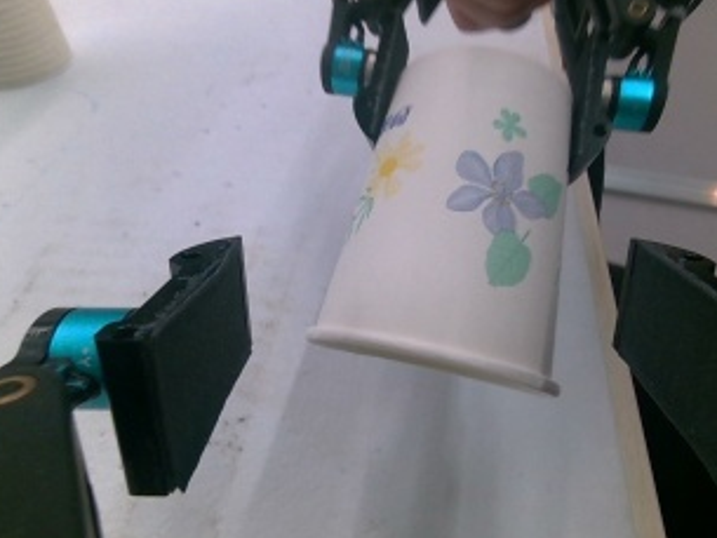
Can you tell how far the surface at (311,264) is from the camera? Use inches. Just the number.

9.8

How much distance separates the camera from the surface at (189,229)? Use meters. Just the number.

0.268

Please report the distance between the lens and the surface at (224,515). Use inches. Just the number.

7.0

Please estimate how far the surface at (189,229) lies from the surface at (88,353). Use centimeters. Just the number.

19.8

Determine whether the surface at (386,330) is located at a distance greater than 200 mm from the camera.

no

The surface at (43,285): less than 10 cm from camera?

no

